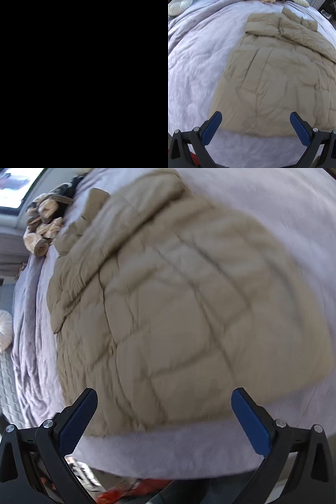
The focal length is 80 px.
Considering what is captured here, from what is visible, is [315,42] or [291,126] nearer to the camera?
[291,126]

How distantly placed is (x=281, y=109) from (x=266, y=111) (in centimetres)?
3.7

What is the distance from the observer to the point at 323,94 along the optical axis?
0.181 metres

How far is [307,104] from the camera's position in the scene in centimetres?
17.0

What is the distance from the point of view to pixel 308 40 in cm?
23.7

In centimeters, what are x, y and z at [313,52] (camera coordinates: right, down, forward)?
(25.2, -13.6, 24.6)

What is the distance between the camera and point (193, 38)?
0.942 ft

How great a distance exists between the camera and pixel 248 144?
16.6 cm

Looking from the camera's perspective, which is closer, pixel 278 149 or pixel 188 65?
pixel 278 149

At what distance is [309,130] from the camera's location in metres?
0.056

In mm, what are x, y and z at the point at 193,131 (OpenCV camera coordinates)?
(-61, 48, 56)

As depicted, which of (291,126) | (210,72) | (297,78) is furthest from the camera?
(210,72)

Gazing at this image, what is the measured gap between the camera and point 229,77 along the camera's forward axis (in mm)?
190

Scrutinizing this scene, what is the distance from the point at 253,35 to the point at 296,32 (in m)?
0.176

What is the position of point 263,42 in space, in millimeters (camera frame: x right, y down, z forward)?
(37, -138, 243)

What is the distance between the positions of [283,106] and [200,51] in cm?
34.1

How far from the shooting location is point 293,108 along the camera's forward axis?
169 mm

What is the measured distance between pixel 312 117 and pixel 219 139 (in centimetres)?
25.3

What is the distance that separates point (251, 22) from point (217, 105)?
0.334 m

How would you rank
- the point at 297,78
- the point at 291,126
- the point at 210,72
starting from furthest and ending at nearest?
the point at 210,72, the point at 297,78, the point at 291,126

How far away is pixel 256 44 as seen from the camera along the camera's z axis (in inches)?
9.34

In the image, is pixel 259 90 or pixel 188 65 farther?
pixel 188 65

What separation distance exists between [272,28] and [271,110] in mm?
284
